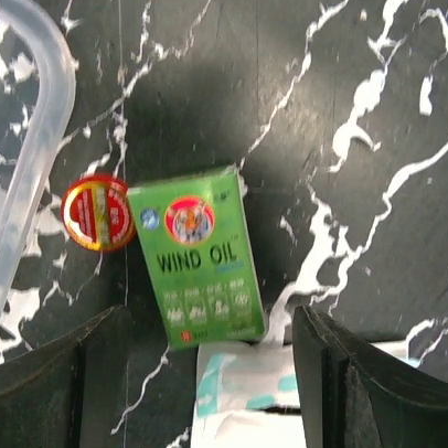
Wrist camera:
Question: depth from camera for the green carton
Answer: Estimated at 0.132 metres.

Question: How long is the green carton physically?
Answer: That's around 0.054 metres.

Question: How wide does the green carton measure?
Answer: Around 0.033 metres across.

